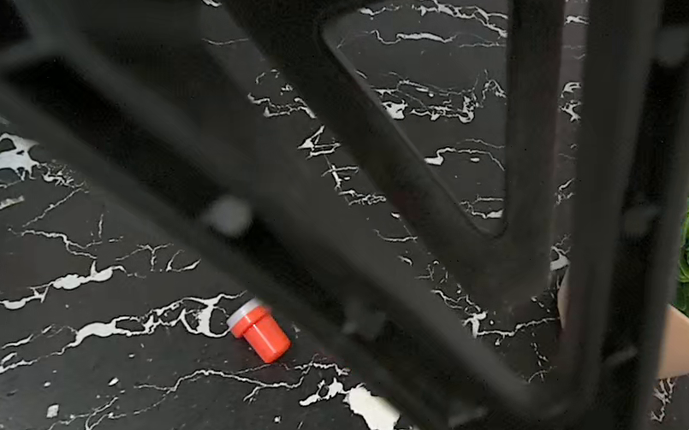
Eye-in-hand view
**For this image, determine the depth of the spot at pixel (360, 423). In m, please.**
0.367 meters

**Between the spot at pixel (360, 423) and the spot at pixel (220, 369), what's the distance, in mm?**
88 millimeters

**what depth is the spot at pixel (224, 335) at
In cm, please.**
38.6 centimeters

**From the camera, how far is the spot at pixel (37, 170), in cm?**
42.7 centimeters

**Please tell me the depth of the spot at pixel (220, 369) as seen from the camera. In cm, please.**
37.6 centimeters

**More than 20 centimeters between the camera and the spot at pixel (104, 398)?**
Yep

